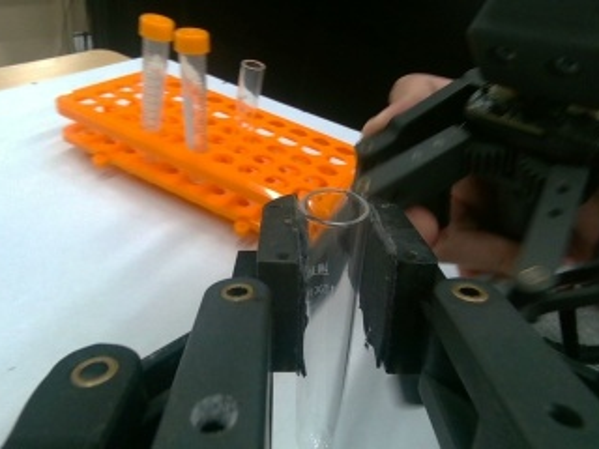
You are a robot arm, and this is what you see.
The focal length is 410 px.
(1) Tell me by how much the spot at pixel column 64, row 201 is farther from the camera than the spot at pixel column 553, row 86. Measure in mm. Answer in a sentence.
Solution: Relative to the spot at pixel column 553, row 86, the spot at pixel column 64, row 201 is further back by 154mm.
(2) farther from camera: the spot at pixel column 474, row 332 or the spot at pixel column 175, row 326? Answer in a sentence.
Solution: Of the spot at pixel column 474, row 332 and the spot at pixel column 175, row 326, the one sitting further away is the spot at pixel column 175, row 326.
(3) What's the z-distance of the spot at pixel column 160, row 292 from the camera, in mm? Answer in a sentence.
Solution: From the lens, the spot at pixel column 160, row 292 is about 251mm away.
(4) Does the spot at pixel column 120, row 296 fall at a range of less than 100mm from the camera?
Solution: no
(5) Depth reading at the spot at pixel column 380, row 86, in mm? Answer in a sentence.
Solution: The distance from the camera to the spot at pixel column 380, row 86 comes out to 1056mm.
(6) How far are the spot at pixel column 120, row 296 and the spot at pixel column 175, row 326 from each other, in mm? Answer in a sentence.
Solution: As the crow flies, the spot at pixel column 120, row 296 to the spot at pixel column 175, row 326 is 40mm.
